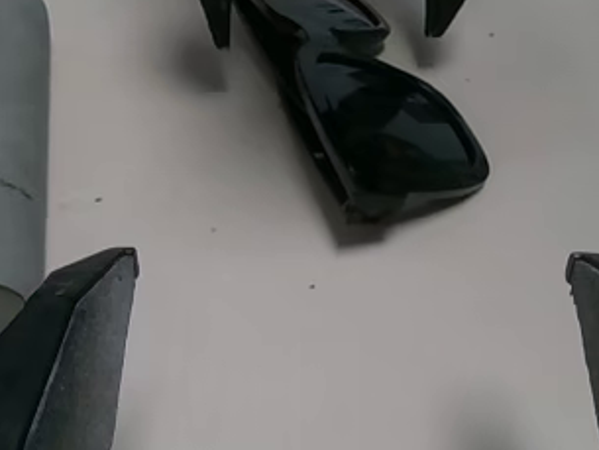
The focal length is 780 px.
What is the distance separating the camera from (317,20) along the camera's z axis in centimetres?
25.3

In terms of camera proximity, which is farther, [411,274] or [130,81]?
[130,81]

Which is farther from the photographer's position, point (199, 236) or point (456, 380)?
point (199, 236)

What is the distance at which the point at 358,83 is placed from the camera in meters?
0.220

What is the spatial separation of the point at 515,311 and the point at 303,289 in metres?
0.049

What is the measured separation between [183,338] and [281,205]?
50 mm

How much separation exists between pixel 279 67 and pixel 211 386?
121mm

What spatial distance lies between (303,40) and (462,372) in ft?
0.396

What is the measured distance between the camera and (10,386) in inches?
3.24

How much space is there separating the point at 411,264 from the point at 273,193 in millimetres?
45

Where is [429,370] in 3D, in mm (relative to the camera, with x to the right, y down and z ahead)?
(28, 31, 167)

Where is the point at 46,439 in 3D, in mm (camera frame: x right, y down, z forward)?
(-26, 22, 80)

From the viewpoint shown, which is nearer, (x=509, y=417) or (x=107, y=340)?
(x=107, y=340)

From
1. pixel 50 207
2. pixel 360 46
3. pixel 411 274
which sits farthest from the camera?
pixel 360 46

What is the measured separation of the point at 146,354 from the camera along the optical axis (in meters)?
0.175

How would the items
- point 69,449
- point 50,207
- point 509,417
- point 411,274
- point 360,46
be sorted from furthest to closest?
point 360,46
point 50,207
point 411,274
point 509,417
point 69,449

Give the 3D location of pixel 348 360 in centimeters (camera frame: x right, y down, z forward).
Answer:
(1.1, 3.0, 17.1)

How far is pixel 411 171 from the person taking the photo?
0.198 metres

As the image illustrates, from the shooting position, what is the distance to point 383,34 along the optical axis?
0.859 ft

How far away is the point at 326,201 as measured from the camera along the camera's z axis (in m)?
0.211

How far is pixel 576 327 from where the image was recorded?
0.174 metres

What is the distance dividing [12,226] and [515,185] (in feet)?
0.428

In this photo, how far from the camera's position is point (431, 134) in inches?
8.26
